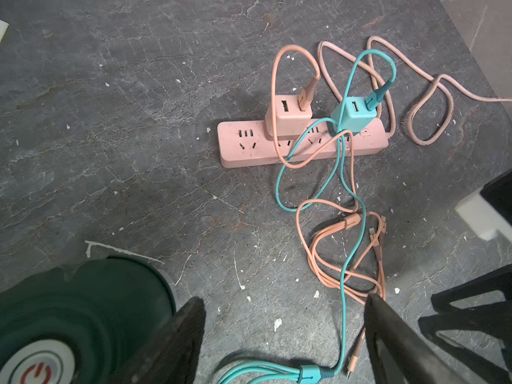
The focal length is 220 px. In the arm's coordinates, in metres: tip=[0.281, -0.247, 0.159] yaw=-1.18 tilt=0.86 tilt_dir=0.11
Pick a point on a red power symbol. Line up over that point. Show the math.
Red power symbol: at (36, 373)
Spot straight below the gripper: (241, 288)
Error right in the picture ≈ -0.098 m
Error up in the picture ≈ -0.021 m
Picture right, in the arm's axes = (cos(yaw), sin(yaw)) = (cos(-1.18), sin(-1.18)) = (0.381, -0.925)
Picture up, in the arm's axes = (-sin(yaw), cos(yaw)) = (0.925, 0.381)
Move = error right × picture right + error up × picture up = -0.098 × (0.381, -0.925) + (-0.021) × (0.925, 0.381) = (-0.057, 0.083) m
Goal = tip + move = (0.281, -0.247) + (-0.057, 0.083) = (0.224, -0.164) m
Length of the move = √((-0.057)² + 0.083²) = 0.101 m
Lined up before the move (within 0.02 m)? 0.101 ≥ 0.02, so no
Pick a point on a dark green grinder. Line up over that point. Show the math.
Dark green grinder: at (74, 305)
Spot straight below the gripper: (241, 288)
Error right in the picture ≈ -0.091 m
Error up in the picture ≈ 0.002 m
Picture right, in the arm's axes = (cos(yaw), sin(yaw)) = (cos(-1.18), sin(-1.18)) = (0.381, -0.925)
Picture up, in the arm's axes = (-sin(yaw), cos(yaw)) = (0.925, 0.381)
Move = error right × picture right + error up × picture up = -0.091 × (0.381, -0.925) + 0.002 × (0.925, 0.381) = (-0.033, 0.085) m
Goal = tip + move = (0.281, -0.247) + (-0.033, 0.085) = (0.248, -0.162) m
Length of the move = √((-0.033)² + 0.085²) = 0.091 m
Lined up before the move (within 0.02 m)? 0.091 ≥ 0.02, so no
